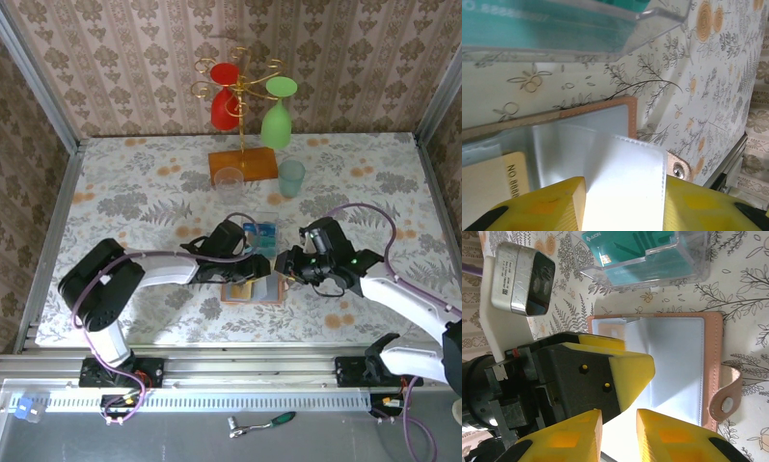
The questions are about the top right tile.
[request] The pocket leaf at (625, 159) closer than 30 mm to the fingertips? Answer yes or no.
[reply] Yes
